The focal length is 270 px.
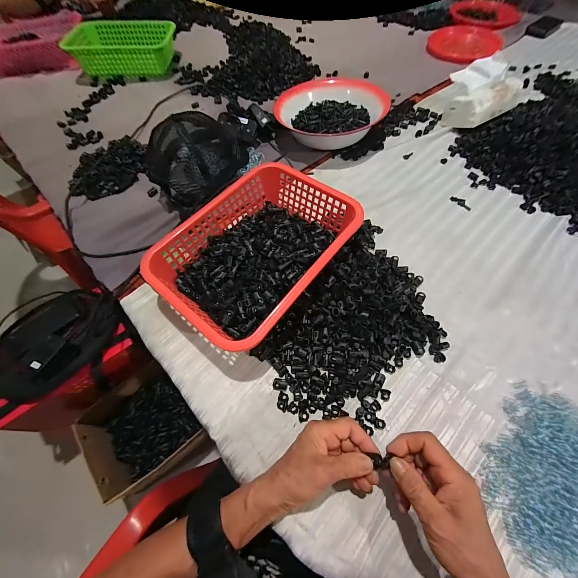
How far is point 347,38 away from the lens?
961 millimetres

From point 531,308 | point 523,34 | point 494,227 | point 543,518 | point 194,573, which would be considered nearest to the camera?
point 194,573

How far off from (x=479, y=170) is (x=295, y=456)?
2.132ft

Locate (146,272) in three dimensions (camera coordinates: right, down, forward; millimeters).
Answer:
(-201, -23, 375)

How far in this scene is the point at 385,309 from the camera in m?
0.390

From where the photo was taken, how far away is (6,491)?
71.1 cm

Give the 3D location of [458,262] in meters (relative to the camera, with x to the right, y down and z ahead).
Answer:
(0.295, -0.045, 0.464)

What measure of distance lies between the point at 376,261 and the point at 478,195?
0.958 feet

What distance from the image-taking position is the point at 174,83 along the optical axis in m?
0.802

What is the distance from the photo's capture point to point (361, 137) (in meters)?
0.607

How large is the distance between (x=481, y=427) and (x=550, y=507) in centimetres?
9.1

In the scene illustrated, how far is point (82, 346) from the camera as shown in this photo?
58.2 cm

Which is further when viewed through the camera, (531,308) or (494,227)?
(494,227)

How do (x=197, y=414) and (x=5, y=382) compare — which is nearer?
(x=197, y=414)

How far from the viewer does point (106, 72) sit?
79.7cm

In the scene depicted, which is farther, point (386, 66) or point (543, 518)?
point (386, 66)

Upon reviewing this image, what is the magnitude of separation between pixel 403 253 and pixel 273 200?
0.850 feet

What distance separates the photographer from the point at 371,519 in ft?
0.969

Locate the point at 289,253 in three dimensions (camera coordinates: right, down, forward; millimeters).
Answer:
(1, -57, 429)

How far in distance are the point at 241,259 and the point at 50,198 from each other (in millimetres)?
468

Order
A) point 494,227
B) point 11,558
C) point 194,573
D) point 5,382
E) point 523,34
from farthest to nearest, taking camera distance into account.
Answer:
1. point 523,34
2. point 11,558
3. point 5,382
4. point 494,227
5. point 194,573

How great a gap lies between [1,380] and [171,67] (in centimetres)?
95.5

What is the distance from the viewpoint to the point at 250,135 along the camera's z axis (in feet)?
2.020
